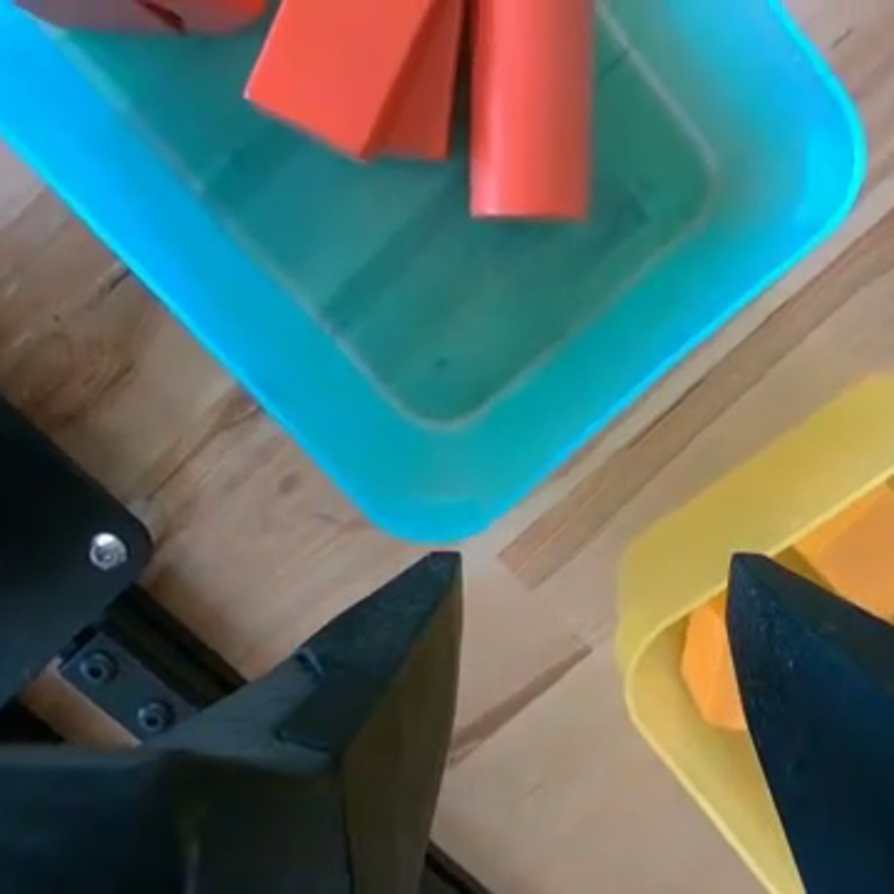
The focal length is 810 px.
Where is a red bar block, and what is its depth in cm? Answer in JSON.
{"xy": [515, 187], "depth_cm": 19.1}
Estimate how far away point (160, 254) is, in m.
0.166
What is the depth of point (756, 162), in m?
0.201
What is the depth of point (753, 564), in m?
0.102
